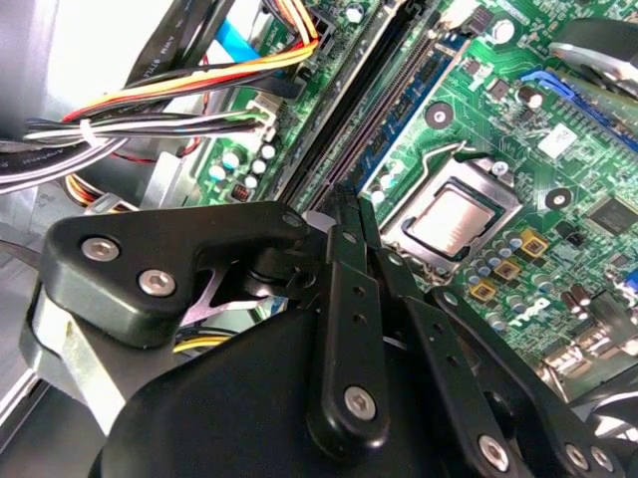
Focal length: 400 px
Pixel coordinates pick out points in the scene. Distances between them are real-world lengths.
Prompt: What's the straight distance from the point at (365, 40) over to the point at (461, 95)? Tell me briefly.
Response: About 50 mm, straight-line.

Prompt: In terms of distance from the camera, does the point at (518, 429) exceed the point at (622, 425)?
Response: no

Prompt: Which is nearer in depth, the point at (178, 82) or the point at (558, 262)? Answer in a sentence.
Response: The nearer one is the point at (178, 82).

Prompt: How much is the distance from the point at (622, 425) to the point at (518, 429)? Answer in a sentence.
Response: The distance is about 138 mm.

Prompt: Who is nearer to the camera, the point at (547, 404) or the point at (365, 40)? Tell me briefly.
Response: The point at (547, 404), it seems.

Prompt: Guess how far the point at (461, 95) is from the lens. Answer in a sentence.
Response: The point at (461, 95) sits about 167 mm away.

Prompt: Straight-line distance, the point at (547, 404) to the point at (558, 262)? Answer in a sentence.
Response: I'd say 144 mm.

